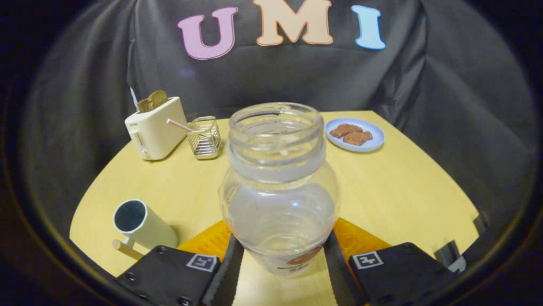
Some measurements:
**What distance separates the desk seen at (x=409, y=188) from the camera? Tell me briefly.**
Looks like 305 mm.

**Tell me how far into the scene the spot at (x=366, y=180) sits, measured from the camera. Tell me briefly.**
The camera is 351 mm from the spot at (x=366, y=180).

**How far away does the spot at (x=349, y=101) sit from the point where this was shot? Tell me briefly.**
About 758 mm.

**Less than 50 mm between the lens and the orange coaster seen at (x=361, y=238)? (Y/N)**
N

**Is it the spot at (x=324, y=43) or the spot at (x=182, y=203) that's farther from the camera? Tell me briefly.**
That would be the spot at (x=324, y=43).

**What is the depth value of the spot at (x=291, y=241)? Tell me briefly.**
That's 82 mm.

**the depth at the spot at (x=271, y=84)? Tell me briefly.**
744 mm or so.

